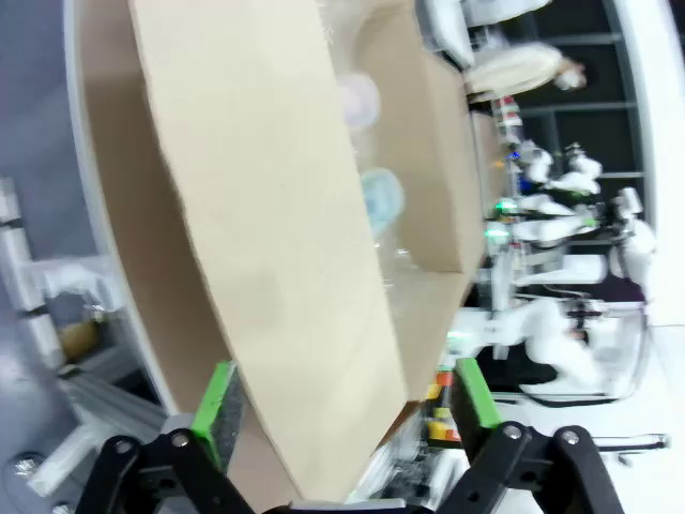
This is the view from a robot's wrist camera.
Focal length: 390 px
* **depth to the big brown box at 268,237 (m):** 0.173
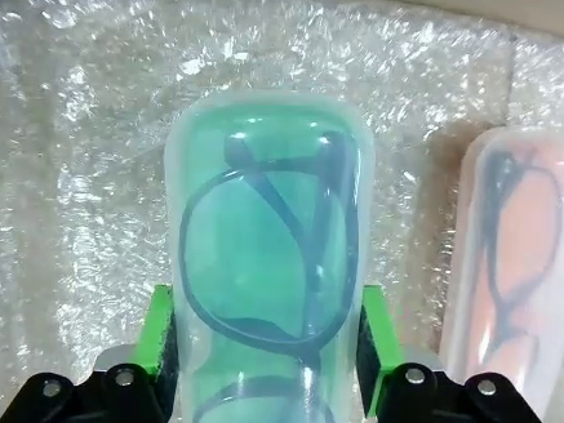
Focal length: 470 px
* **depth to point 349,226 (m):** 0.130
